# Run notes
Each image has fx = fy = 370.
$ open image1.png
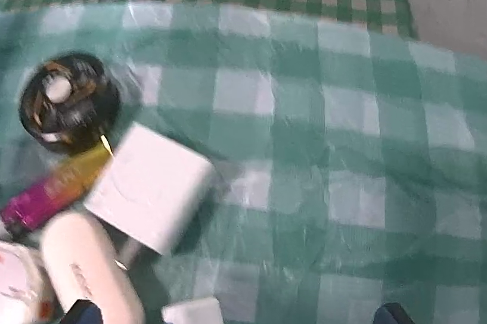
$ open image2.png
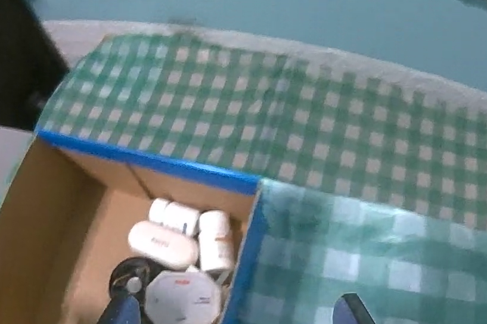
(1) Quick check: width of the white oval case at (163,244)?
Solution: 3.6 cm
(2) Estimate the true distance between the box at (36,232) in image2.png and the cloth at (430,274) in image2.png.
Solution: 41.0 cm
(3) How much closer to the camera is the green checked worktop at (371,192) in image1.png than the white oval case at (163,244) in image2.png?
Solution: 14.9 cm
